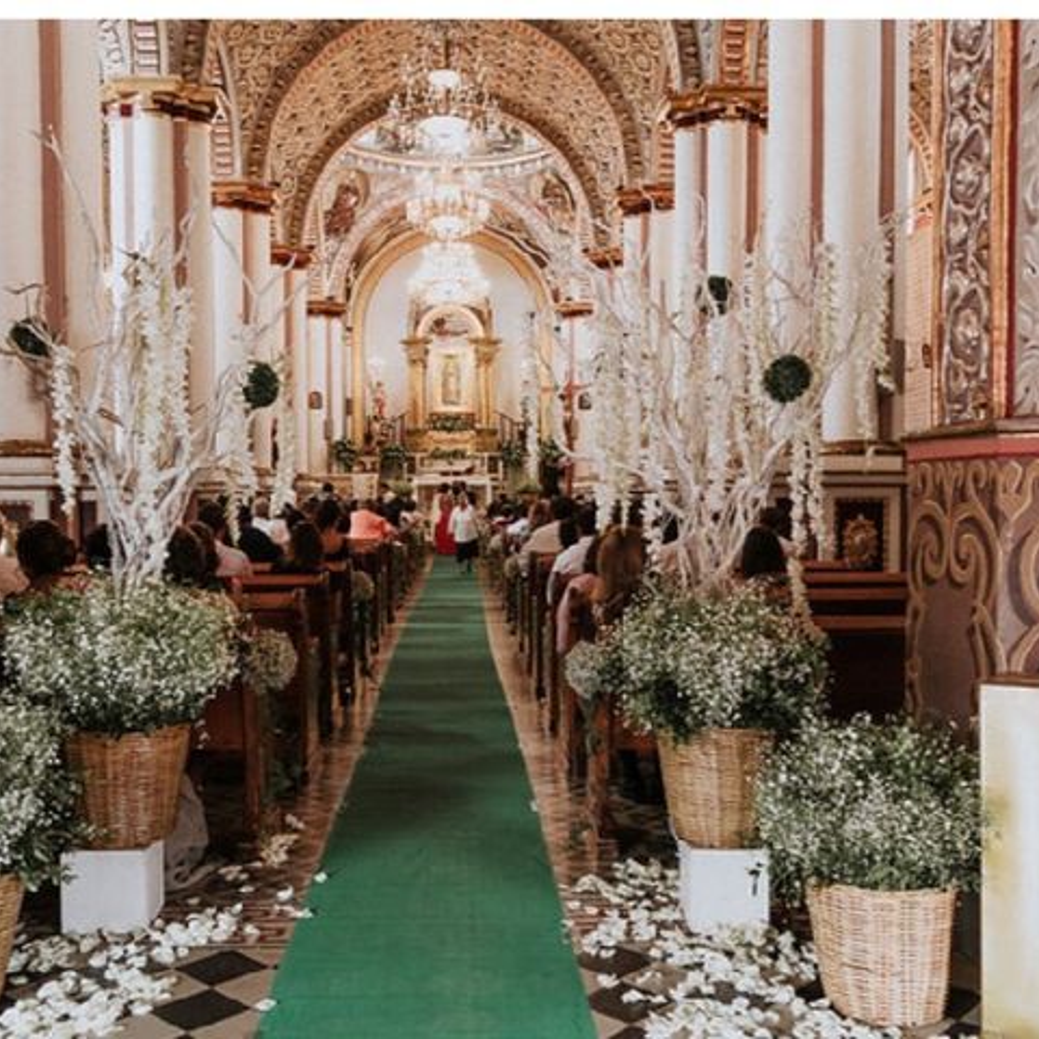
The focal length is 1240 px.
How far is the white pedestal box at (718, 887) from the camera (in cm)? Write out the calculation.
Edge pixels: (677, 887), (771, 887)
True size ≈ 30.0 cm
Size in the image = 771 − 677 = 94 px
Depth = focal length × true size ÷ size in the image = 1240 × 30.0 ÷ 94 = 395.7 cm
